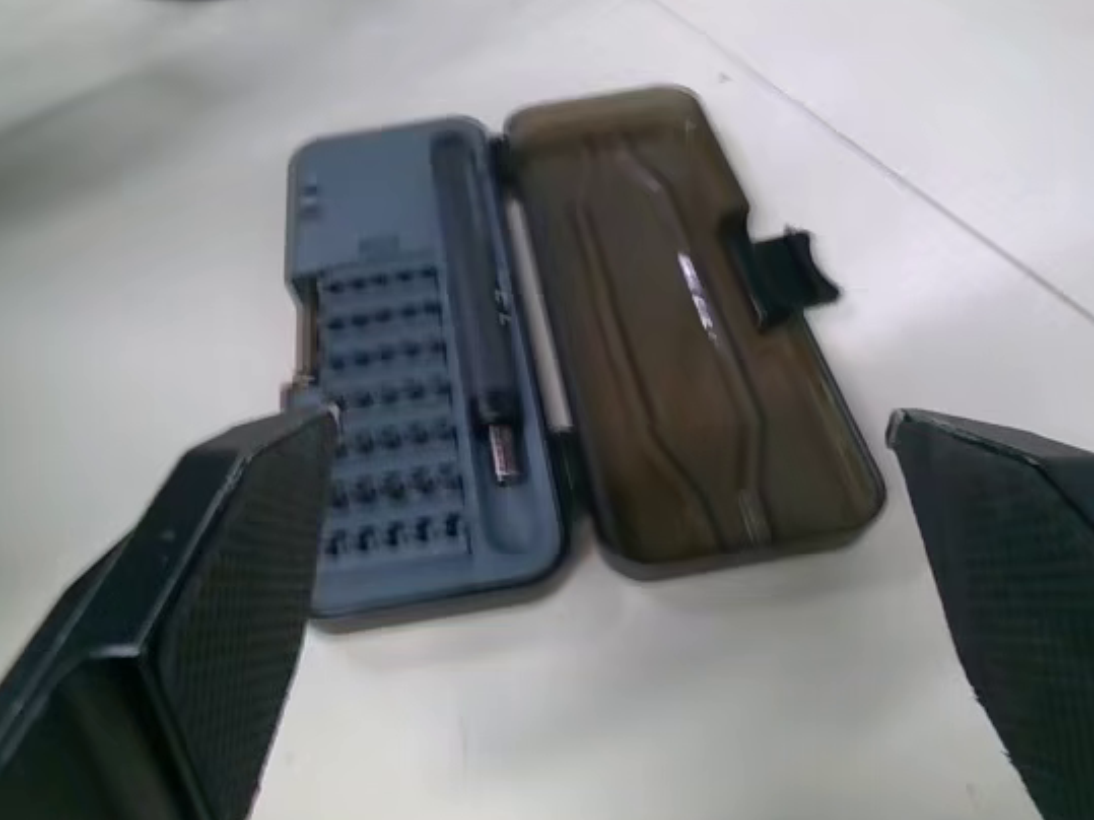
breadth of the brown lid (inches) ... 3.9
